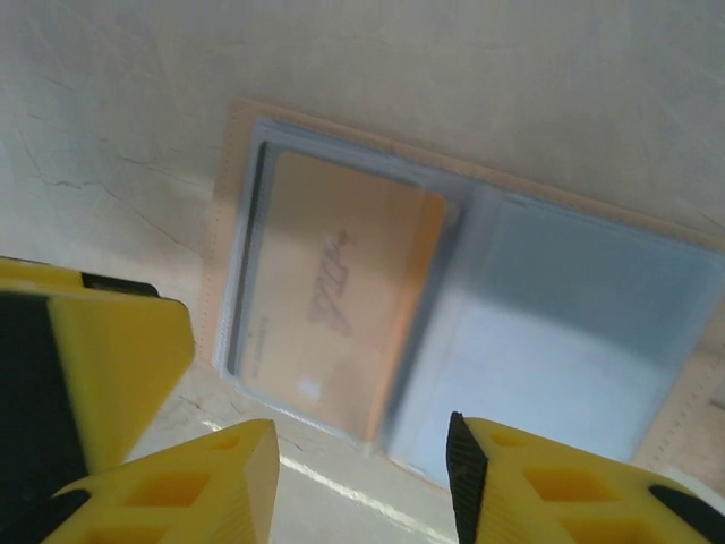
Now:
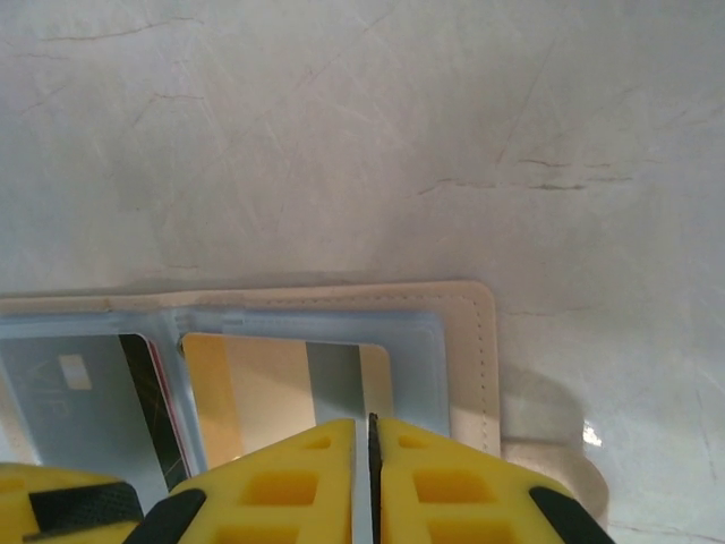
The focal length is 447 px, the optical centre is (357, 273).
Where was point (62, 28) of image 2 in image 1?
out of view
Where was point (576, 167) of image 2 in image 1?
out of view
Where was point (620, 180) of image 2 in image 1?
out of view
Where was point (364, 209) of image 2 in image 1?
out of view
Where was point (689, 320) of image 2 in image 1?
[624, 32]
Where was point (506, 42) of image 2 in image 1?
out of view
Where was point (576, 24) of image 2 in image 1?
out of view
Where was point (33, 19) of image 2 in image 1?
out of view
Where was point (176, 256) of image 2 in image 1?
[226, 36]
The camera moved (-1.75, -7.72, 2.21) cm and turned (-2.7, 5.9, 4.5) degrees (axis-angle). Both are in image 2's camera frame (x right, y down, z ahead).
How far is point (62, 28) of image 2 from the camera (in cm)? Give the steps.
In image 1: out of view, so can't triangulate
Depth ≈ 10.5 cm
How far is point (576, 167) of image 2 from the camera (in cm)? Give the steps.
In image 1: out of view, so can't triangulate
Depth ≈ 8.5 cm
